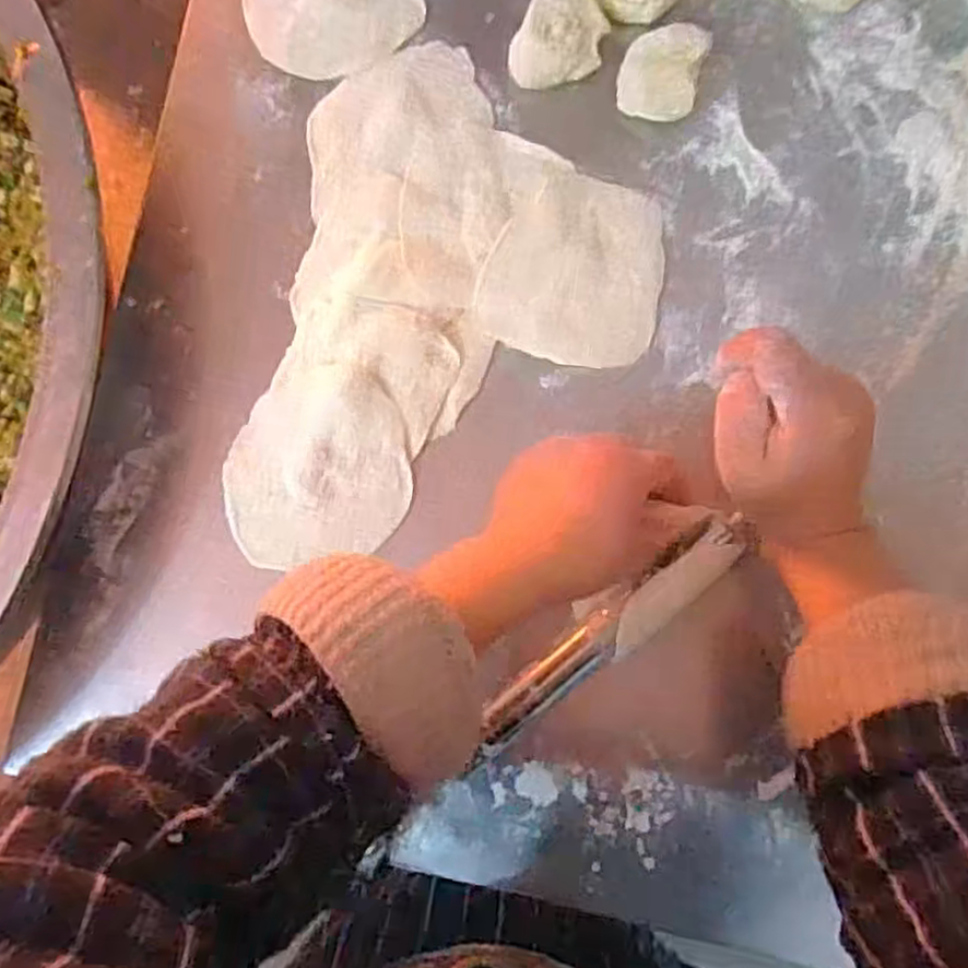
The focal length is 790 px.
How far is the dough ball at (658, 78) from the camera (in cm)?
46.3
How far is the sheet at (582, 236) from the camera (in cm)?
46.5
